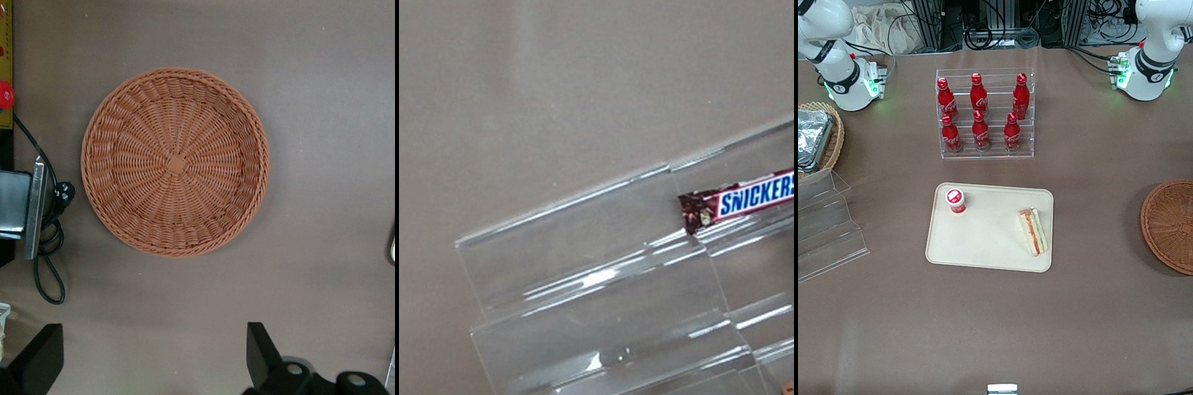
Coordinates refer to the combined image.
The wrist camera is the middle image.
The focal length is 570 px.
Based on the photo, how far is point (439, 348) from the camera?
58.5 cm

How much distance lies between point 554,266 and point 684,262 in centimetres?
14.9

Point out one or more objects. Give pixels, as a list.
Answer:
- clear stand [704,311]

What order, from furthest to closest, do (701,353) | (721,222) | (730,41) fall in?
(730,41), (721,222), (701,353)

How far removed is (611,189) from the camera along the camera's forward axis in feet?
1.881

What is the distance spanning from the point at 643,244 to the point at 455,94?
24.0 cm

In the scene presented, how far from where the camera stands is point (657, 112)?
0.576 m

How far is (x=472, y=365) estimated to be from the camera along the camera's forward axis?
58.6cm

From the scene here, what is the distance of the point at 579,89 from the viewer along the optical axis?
1.891ft

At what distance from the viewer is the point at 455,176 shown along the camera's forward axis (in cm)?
57.8

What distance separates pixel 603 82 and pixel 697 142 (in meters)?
0.111

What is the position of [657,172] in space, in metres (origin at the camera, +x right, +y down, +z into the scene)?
(0.061, -0.025, 0.573)

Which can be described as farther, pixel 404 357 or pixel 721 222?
pixel 404 357

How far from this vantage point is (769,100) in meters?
0.574

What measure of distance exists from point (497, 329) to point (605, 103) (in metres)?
0.246

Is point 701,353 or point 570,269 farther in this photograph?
point 570,269

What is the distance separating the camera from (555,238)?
0.577 metres

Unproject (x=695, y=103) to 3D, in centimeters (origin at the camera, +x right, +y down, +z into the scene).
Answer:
(9.9, -9.3, 57.5)
